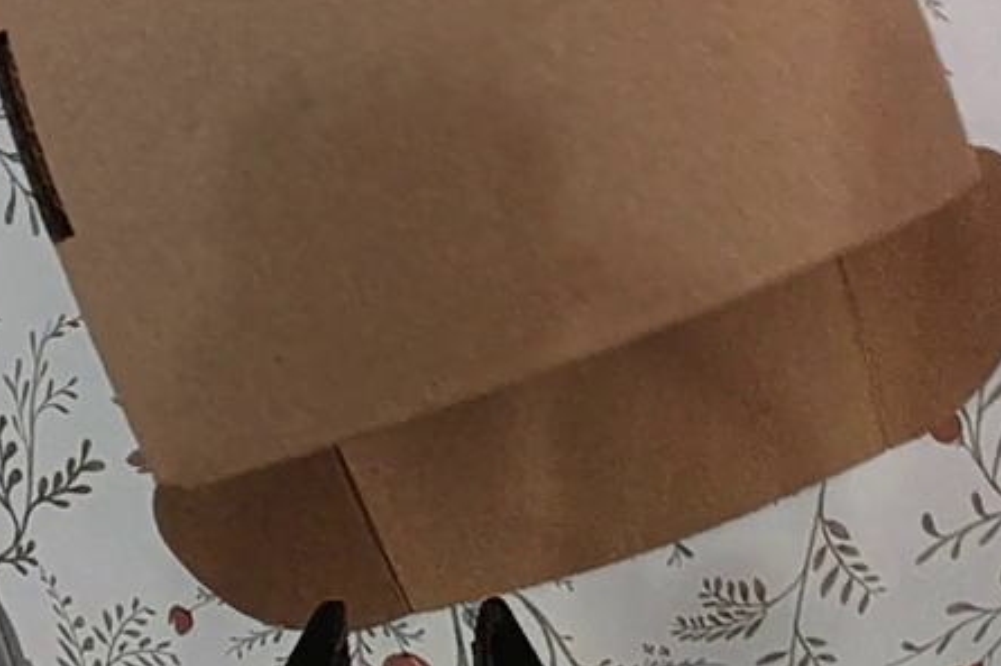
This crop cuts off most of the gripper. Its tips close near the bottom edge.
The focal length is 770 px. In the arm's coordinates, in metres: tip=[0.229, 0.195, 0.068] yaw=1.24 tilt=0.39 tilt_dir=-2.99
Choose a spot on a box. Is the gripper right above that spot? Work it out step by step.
Box: at (441, 108)
Spot straight below the gripper: (459, 478)
Offset right in the image ~ 0.005 m, after correcting for the viewing angle (in raw pixels, the point is left of the landing spot)
Offset up in the image ~ 0.067 m
Image right, in the arm's axes = (cos(yaw), sin(yaw)) = (cos(1.24), sin(1.24)) = (0.325, 0.946)
Image up, in the arm's axes = (-sin(yaw), cos(yaw)) = (-0.946, 0.325)
Move = offset right * image right + offset up * image up = 0.005 * (0.325, 0.946) + 0.067 * (-0.946, 0.325) = (-0.062, 0.027) m
New position = tip + move = (0.229, 0.195) + (-0.062, 0.027) = (0.167, 0.222) m
Distance to move = sqrt((-0.062)**2 + 0.027**2) = 0.068 m
Lined up (within 0.02 m)? 0.068 >= 0.02, so no
